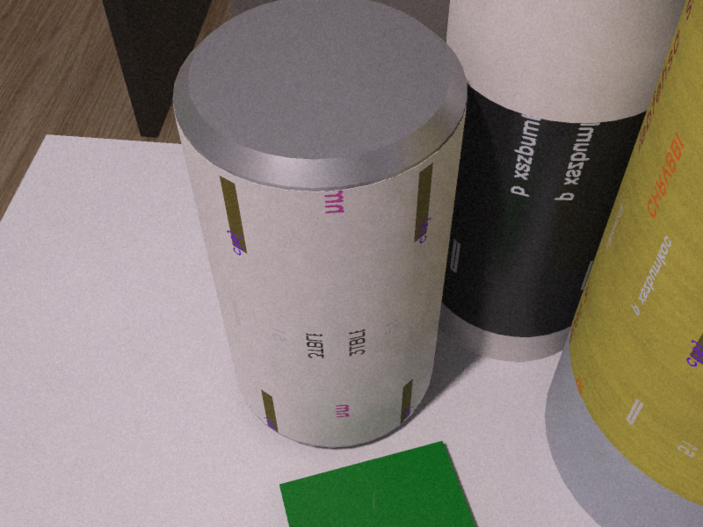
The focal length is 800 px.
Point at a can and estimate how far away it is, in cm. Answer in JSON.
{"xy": [325, 206], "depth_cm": 16.3}
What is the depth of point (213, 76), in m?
0.175
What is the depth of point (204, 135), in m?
0.166
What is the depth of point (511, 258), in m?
0.231
